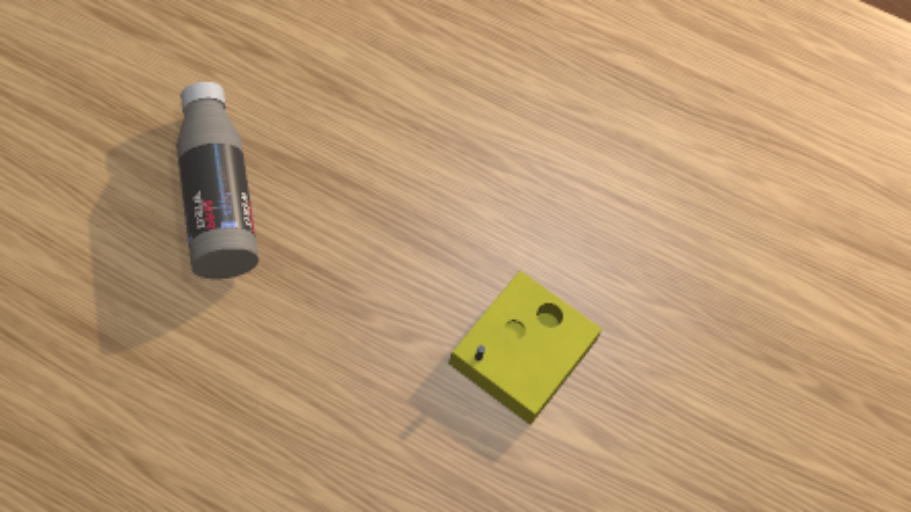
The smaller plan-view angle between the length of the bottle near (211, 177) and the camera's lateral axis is 79°.
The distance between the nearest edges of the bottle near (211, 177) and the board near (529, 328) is 5 inches.
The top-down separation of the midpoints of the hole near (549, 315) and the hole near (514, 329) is 1 inch.
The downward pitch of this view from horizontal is 63°.
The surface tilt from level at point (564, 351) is 1°.
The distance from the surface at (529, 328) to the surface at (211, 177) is 9 inches.
